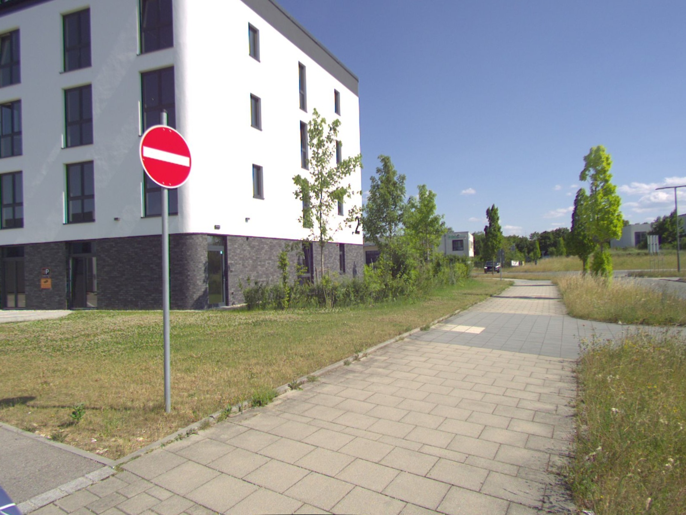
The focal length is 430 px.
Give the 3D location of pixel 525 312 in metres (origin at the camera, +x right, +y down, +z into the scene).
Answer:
(5.32, 1.58, 13.01)

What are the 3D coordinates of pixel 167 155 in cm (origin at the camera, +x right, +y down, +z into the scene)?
(-174, -98, 412)

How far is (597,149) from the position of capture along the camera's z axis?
18075mm

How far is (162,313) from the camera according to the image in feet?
51.1

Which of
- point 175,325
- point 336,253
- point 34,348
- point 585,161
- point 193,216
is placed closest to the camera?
point 34,348

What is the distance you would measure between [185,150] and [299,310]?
920cm

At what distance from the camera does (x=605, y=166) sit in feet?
58.7

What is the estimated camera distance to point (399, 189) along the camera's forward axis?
20.6m

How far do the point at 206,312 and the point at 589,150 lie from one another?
1651 cm

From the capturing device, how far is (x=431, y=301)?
16046 millimetres

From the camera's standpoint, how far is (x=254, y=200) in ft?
62.8

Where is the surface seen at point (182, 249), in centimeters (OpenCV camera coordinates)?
(-609, -28, 1584)

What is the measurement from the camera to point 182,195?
15.8 meters

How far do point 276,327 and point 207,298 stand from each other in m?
7.46

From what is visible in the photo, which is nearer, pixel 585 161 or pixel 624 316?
pixel 624 316

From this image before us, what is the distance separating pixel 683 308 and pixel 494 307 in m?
4.92

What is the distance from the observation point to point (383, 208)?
2076 centimetres

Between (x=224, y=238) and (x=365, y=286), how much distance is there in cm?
660

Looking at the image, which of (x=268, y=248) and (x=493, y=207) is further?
(x=493, y=207)

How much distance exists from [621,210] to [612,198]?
690mm

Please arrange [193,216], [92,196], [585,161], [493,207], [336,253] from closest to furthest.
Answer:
[193,216]
[92,196]
[585,161]
[336,253]
[493,207]

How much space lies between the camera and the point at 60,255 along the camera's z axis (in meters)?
17.5

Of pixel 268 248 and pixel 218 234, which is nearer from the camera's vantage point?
pixel 218 234
